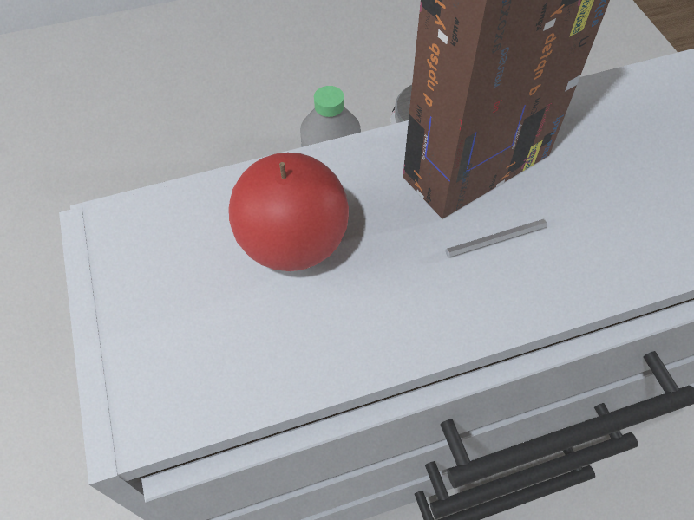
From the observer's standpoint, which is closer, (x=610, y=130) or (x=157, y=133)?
(x=610, y=130)

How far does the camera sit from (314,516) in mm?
481

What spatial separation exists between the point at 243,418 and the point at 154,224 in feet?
0.438

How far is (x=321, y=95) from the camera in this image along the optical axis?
630mm

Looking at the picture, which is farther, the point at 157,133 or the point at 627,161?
the point at 157,133

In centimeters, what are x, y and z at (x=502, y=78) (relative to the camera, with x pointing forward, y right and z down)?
(30.0, 7.3, -8.6)

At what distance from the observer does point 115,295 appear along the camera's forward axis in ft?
1.155

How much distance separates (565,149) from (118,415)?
0.306 m

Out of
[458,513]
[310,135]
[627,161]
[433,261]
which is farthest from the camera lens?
[310,135]

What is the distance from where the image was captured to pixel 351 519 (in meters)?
0.531

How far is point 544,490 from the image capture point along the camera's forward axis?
0.521m

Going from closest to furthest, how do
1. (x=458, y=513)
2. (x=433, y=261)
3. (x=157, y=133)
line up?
(x=433, y=261), (x=458, y=513), (x=157, y=133)

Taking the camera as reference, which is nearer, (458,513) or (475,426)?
(475,426)

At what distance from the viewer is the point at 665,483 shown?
57.9cm

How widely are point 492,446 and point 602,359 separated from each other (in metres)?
0.139

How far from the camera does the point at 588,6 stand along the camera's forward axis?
29.8 centimetres

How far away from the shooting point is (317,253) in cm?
32.7

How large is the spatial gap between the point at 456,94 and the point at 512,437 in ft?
0.892

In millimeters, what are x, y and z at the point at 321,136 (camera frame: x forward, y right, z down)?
(646, -26, -126)

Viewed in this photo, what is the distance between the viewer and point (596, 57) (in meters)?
0.878

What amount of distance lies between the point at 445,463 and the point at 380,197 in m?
0.208

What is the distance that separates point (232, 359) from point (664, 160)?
29.1cm

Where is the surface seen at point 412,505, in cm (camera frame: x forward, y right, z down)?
(57.1, 5.9, 22.1)
